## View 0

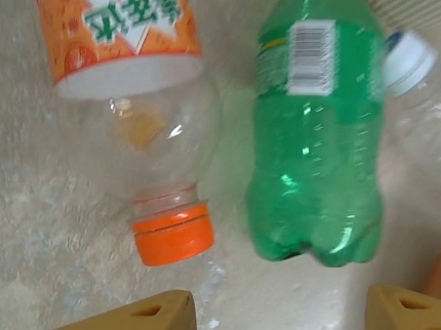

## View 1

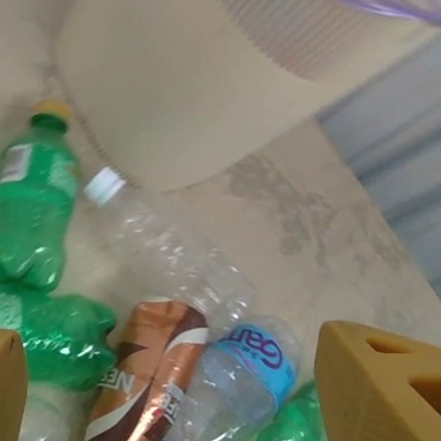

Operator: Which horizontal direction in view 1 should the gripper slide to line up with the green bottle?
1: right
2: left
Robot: 2: left
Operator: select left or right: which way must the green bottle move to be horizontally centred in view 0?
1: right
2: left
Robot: 2: left
